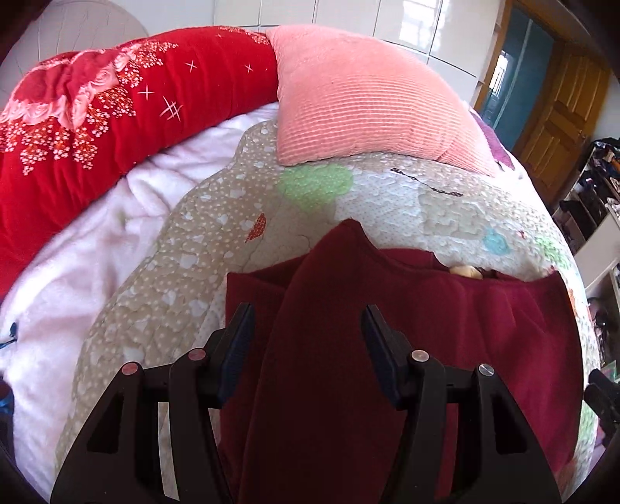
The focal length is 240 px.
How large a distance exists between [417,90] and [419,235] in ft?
0.702

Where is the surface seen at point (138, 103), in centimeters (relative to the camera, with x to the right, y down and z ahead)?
(-20.3, -18.1, 19.1)

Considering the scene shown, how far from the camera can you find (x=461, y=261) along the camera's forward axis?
223 mm

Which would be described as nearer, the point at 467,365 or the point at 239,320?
the point at 239,320

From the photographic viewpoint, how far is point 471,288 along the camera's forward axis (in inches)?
7.24

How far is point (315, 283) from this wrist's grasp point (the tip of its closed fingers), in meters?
0.027

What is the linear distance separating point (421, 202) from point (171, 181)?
31.0 cm

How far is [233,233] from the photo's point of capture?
0.723 feet

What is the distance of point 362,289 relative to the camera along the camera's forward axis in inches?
6.36

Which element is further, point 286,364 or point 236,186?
point 236,186

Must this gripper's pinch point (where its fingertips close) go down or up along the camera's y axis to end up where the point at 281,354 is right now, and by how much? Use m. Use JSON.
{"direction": "down", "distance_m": 0.022}

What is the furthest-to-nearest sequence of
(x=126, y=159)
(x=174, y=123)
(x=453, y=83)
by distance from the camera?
(x=453, y=83), (x=174, y=123), (x=126, y=159)

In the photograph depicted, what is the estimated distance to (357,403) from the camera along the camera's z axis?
0.114m

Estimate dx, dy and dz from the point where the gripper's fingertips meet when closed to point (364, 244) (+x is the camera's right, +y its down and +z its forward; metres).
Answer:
(0.044, -0.041, 0.047)

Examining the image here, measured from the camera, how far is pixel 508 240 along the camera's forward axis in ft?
0.837

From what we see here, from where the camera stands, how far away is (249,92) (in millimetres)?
348

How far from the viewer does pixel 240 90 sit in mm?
328

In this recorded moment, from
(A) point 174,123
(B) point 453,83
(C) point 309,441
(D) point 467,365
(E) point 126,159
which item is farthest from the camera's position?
(B) point 453,83

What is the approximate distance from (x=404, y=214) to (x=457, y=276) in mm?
99

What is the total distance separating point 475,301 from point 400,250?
0.090m

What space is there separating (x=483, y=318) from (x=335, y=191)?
20.6 centimetres

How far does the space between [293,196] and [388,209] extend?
0.107 m

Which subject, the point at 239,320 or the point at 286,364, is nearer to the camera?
the point at 239,320

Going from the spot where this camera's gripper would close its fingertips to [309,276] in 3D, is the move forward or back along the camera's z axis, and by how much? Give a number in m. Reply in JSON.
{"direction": "forward", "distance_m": 0.022}

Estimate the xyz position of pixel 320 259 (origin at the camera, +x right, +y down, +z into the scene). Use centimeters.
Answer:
(0.9, 0.4, 16.0)

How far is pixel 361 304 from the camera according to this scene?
0.154m

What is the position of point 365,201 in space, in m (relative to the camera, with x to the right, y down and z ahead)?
(0.067, -0.058, 0.258)
